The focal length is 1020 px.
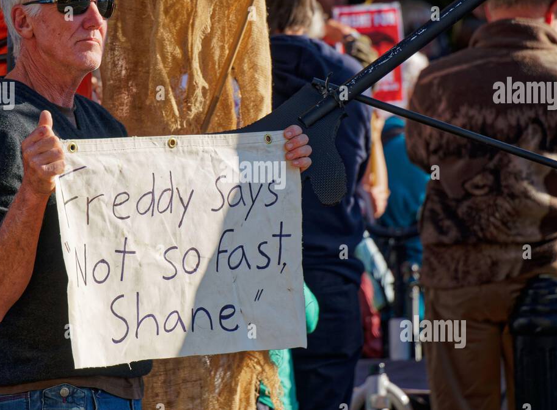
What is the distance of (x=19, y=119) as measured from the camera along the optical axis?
2.26 meters

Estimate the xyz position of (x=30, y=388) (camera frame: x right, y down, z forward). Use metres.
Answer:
(-0.56, 0.41, 2.26)

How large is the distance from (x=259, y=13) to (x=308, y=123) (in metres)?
0.99

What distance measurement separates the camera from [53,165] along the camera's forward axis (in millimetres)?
2063

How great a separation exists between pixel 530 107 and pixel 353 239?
92cm

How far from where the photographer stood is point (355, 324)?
4.24 metres

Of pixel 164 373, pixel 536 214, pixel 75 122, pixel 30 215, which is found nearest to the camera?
pixel 30 215

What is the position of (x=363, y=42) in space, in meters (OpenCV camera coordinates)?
(0.48, -0.93, 5.84)

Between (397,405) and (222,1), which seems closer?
(222,1)

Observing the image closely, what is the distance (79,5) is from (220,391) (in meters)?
1.34

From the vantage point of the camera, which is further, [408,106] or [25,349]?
[408,106]

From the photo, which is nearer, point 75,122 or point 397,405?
point 75,122

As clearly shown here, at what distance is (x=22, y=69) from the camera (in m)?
2.42

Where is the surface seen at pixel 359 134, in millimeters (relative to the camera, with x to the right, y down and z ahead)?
(341, -299, 4298)

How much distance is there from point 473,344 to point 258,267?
87.4 inches

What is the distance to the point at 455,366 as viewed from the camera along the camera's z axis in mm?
4520

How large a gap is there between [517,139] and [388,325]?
8.88ft

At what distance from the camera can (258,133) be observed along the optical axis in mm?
2487

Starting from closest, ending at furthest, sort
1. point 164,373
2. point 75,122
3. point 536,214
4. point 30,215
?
point 30,215 → point 75,122 → point 164,373 → point 536,214

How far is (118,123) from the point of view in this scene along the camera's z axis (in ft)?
8.92

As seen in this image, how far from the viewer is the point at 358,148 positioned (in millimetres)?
4306

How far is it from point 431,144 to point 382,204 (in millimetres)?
1655

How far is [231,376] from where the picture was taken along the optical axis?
3.16 metres
